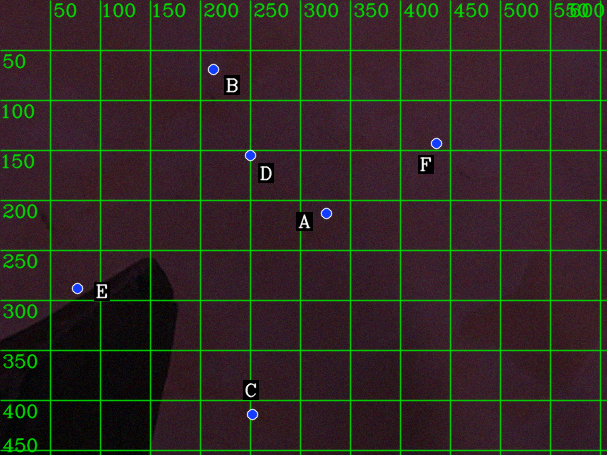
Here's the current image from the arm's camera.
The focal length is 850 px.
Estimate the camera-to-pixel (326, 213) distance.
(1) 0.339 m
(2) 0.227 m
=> 2
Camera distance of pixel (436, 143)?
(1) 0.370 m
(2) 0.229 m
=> 2
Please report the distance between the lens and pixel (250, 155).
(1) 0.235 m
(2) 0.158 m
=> 1
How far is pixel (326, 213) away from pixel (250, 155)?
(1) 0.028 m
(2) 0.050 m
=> 1
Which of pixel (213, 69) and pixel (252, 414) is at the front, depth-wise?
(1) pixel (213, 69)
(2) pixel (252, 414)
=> 2
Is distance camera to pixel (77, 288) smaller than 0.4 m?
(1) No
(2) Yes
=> 2
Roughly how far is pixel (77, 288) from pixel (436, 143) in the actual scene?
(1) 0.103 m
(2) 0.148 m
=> 1
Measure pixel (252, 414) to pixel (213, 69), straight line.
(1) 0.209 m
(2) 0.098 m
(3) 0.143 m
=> 2
